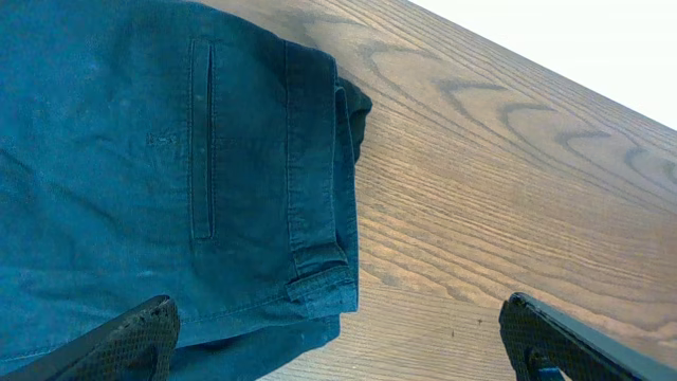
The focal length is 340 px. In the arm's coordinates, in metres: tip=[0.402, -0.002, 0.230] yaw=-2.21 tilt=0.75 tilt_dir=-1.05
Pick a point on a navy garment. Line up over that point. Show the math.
Navy garment: at (182, 121)
Going straight down, the gripper lands at: (262, 286)
Gap right in the image ≈ -0.060 m
Gap up in the image ≈ 0.110 m
Image right, in the arm's axes = (cos(yaw), sin(yaw)) = (cos(-2.21), sin(-2.21)) = (-0.597, -0.803)
Image up, in the arm's axes = (-sin(yaw), cos(yaw)) = (0.803, -0.597)
Move = gap right × image right + gap up × image up = -0.060 × (-0.597, -0.803) + 0.110 × (0.803, -0.597) = (0.124, -0.017) m
New position = tip + move = (0.402, -0.002) + (0.124, -0.017) = (0.526, -0.019) m
Distance to move = √(0.124² + (-0.017)²) = 0.125 m
Lined up to begin with (within 0.02 m)? 0.125 ≥ 0.02, so no
